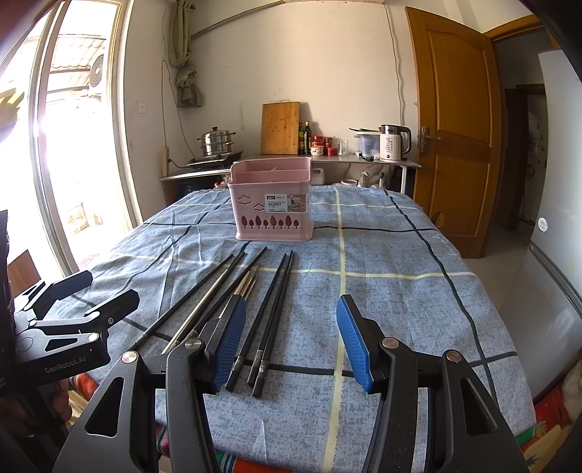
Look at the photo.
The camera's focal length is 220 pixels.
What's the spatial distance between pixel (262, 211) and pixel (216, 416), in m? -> 0.329 m
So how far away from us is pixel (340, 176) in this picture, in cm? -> 173.3 cm
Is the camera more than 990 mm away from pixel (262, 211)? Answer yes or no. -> No
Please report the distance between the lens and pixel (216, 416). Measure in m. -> 0.139 m
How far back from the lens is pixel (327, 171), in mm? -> 1709 mm
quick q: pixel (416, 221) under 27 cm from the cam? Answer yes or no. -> No
